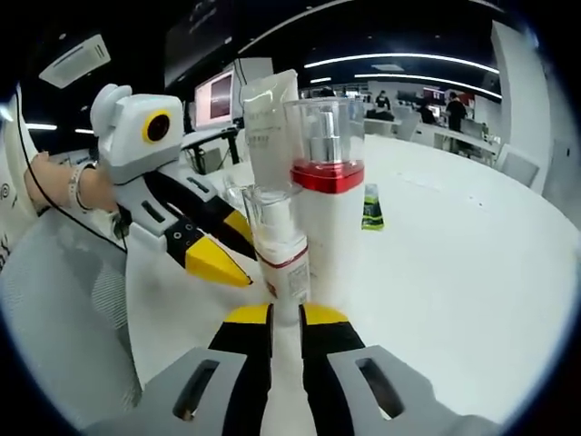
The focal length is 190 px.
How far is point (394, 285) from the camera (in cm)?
17.0
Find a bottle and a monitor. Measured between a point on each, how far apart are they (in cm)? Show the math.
Bottle: pixel (281, 247), depth ~ 10.7 cm
Monitor: pixel (212, 100), depth ~ 65.9 cm
Difference across the image ~ 60.5 cm
Depth difference = 65.9 - 10.7 = 55.2 cm
Distance = sqrt(difference across the image**2 + depth difference**2) = sqrt(60.5**2 + 55.2**2) = 81.9 cm
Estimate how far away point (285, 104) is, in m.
0.100
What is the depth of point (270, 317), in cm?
9.1
